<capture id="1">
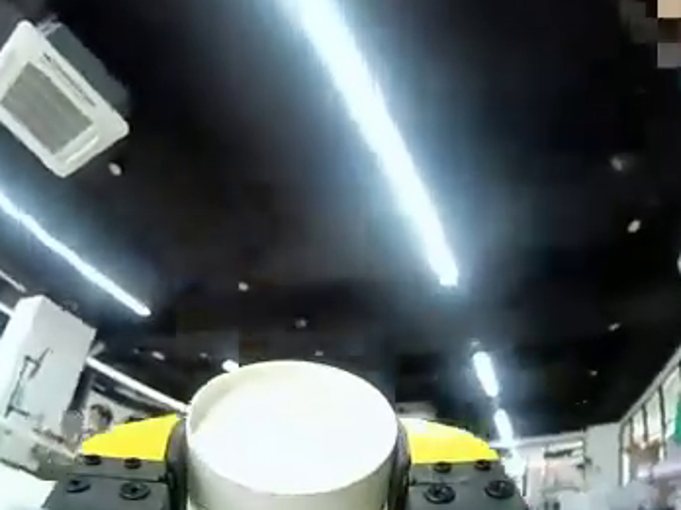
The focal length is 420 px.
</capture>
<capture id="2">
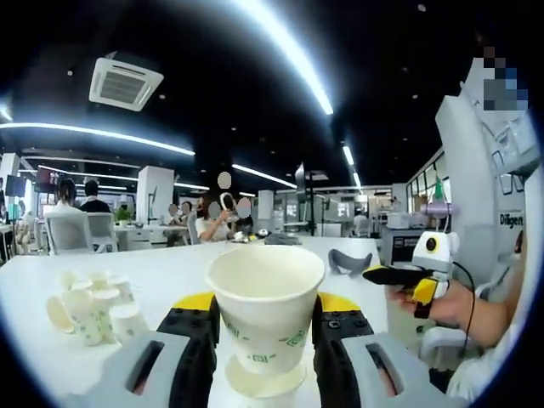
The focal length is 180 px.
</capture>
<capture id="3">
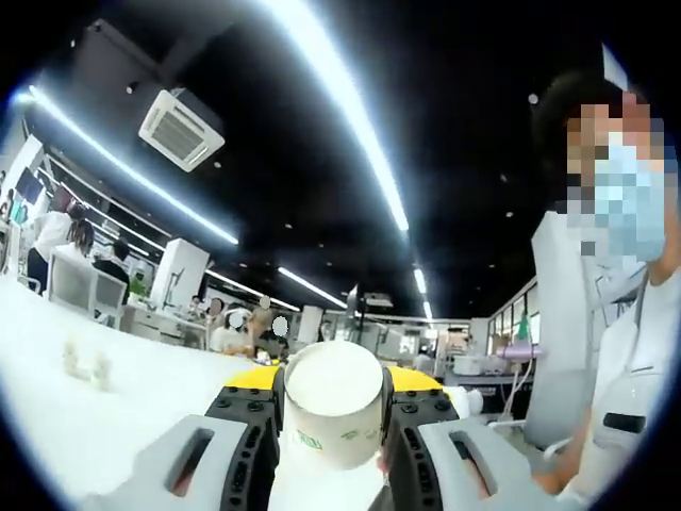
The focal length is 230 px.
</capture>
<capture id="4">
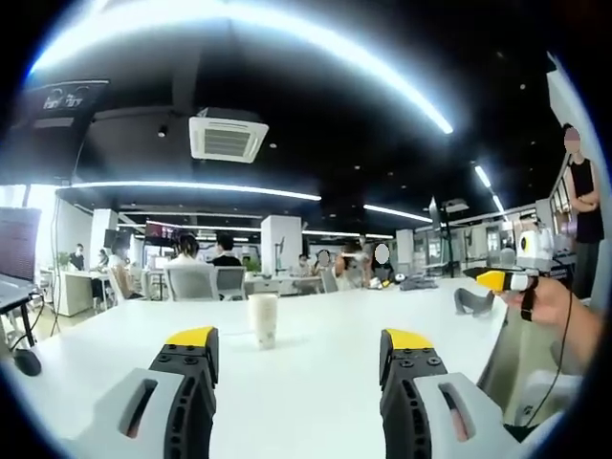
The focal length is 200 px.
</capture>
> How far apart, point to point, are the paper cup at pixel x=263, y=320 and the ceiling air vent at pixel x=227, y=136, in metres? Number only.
2.38
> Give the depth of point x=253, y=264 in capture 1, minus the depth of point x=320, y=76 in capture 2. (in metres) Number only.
1.51
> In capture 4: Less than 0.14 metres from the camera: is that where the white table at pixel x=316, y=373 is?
no
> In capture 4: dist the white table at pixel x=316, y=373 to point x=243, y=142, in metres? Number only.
2.58
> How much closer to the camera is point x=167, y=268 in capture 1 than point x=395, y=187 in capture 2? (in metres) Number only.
2.00
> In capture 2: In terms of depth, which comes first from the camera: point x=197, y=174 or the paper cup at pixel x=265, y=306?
paper cup at pixel x=265, y=306
